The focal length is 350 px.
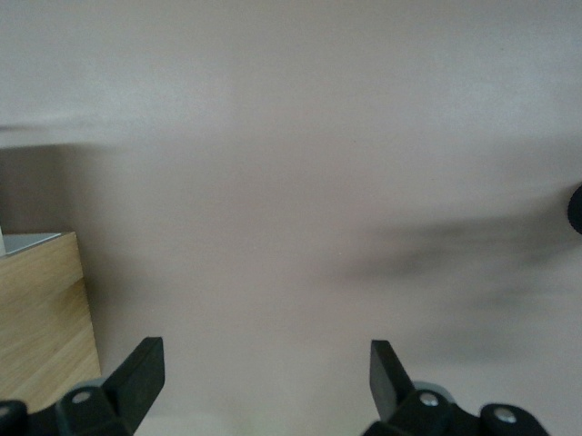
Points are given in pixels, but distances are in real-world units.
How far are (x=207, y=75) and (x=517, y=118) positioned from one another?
44.6cm

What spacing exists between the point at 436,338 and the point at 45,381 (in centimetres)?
58.4

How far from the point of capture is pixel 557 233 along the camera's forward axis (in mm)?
535

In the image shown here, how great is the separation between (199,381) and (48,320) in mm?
254

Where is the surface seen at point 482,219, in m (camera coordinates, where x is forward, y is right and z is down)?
(0.531, 0.287, 0.000)

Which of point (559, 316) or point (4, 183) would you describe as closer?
point (4, 183)

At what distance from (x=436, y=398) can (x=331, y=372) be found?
530 mm

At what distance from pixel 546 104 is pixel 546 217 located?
0.166m

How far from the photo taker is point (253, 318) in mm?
570

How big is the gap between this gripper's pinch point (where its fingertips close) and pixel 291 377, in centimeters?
47.7

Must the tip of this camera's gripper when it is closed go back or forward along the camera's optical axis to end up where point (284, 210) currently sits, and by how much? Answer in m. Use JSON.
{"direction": "forward", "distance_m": 0.368}

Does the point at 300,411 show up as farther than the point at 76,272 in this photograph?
Yes

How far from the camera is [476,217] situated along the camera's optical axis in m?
0.531

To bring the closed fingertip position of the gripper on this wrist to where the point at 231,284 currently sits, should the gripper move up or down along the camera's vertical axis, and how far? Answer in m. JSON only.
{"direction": "down", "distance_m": 0.044}

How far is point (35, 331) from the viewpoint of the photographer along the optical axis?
45.9 centimetres

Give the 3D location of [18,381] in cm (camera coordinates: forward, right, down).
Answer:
(43.4, -34.1, 20.2)

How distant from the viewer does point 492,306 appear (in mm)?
561

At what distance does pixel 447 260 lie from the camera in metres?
0.546

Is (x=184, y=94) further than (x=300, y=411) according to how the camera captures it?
No

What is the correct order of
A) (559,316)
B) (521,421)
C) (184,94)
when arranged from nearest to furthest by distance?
(521,421)
(184,94)
(559,316)

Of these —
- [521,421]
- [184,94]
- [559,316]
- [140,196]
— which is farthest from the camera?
[559,316]

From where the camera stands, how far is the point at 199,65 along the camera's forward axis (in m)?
0.489

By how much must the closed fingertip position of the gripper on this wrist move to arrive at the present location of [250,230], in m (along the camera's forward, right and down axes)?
(0.375, -0.055, -0.043)

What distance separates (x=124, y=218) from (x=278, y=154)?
0.256 m

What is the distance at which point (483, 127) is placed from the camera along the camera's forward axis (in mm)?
504

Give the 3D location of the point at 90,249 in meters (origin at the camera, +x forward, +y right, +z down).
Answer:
(0.548, -0.318, 0.047)

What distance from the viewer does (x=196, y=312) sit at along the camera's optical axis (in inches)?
22.40
